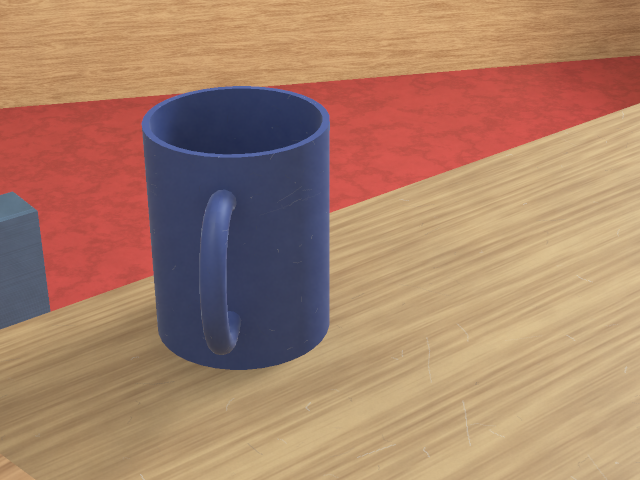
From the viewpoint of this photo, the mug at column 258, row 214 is 0.5 m away.
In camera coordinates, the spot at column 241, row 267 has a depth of 0.5 m.
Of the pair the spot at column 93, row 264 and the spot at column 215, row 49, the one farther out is the spot at column 215, row 49.
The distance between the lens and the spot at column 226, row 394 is 0.5 m.
